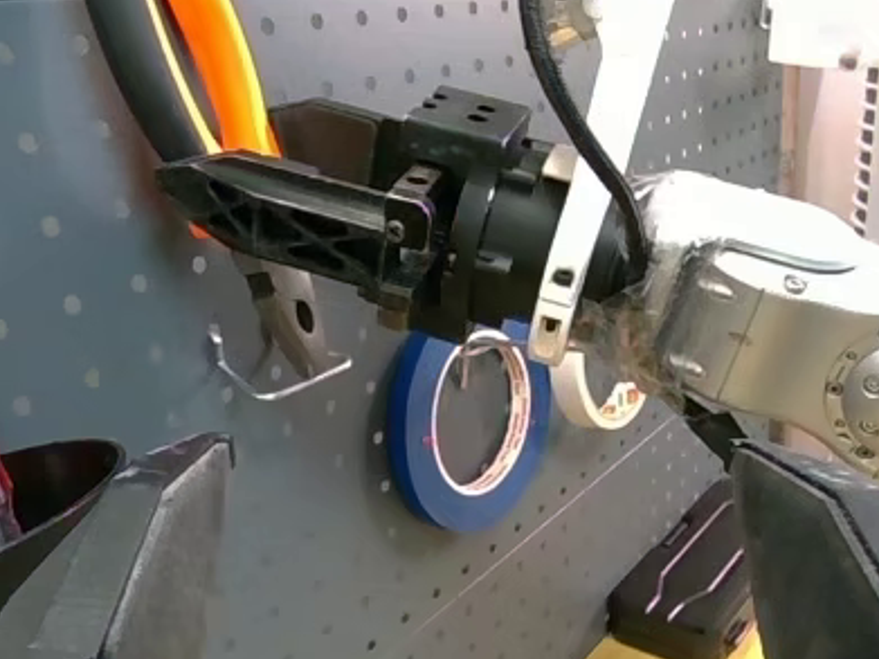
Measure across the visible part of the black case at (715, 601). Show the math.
True span ≈ 8.5 cm
Edges: (659, 548), (747, 631)
Span in pixels = sqrt((747 - 659)^2 + (631 - 548)^2) = 121 px
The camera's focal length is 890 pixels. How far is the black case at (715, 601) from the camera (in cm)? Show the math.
Distance = focal length * true span / span in pixels = 890 * 8.5 / 121 = 62.5 cm
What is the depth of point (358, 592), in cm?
39.4
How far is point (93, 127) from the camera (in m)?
0.270
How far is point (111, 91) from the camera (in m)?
0.273
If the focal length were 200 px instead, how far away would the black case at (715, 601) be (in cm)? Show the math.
Distance = focal length * true span / span in pixels = 200 * 8.5 / 121 = 14.0 cm
